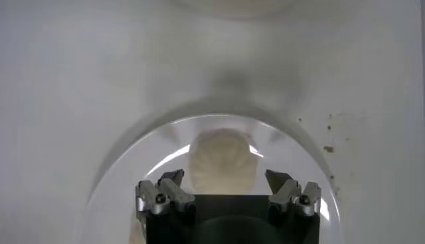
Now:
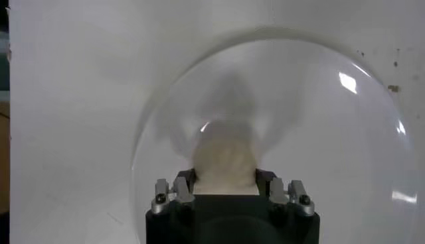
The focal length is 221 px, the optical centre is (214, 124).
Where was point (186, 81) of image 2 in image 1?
[137, 151]
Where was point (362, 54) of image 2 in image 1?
[299, 119]
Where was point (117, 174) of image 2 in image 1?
[73, 235]
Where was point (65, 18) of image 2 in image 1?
[32, 93]
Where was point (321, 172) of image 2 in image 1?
hidden
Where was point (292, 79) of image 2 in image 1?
[234, 145]
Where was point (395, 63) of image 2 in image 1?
[329, 127]
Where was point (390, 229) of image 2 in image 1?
out of view
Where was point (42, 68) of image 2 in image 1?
[7, 137]
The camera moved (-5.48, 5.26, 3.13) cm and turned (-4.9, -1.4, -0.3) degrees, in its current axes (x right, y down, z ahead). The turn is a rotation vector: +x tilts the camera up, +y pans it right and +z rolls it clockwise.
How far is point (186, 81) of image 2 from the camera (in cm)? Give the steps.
In image 1: (137, 151)
Lens distortion: small
Corrected for the turn = (137, 151) rotated by (4.9, 1.4, 0.3) degrees = (143, 131)
Parallax in y = 131 - 81 = 50 px
Pixels from centre = 131 - 124 = 7 px
Depth = (focal length × move down - pixels from centre × move ahead) / parallax = (221 × 5.26 - 7 × 3.13) / 50 = (1162.46 - 21.91) / 50 = 1140.55 / 50 = 22.8 cm
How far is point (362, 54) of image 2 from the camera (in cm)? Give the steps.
In image 1: (299, 119)
Lens distortion: small
Corrected for the turn = (299, 119) rotated by (4.9, 1.4, 0.3) degrees = (306, 100)
Parallax in x = 306 - 362 = -56 px
Pixels from centre = 306 - 214 = 92 px
Depth = (focal length × move right - pixels from centre × move ahead) / parallax = (221 × (-5.48) - 92 × 3.13) / (-56) = (-1211.08 - 287.96) / (-56) = -1499.04 / (-56) = 26.8 cm
